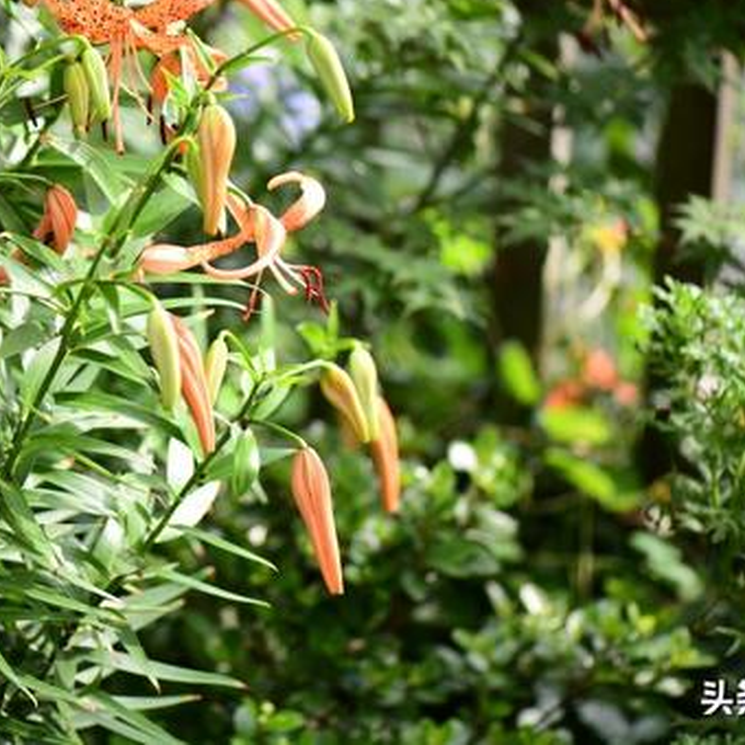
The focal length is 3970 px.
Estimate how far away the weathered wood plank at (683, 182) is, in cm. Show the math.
Edges: (694, 84), (674, 268)
Actual span ≈ 14.2 cm
Span in pixels = √((694 - 674)² + (268 - 84)²) = 185 px
Depth = focal length · actual span / span in pixels = 3970 · 14.2 / 185 = 304.7 cm
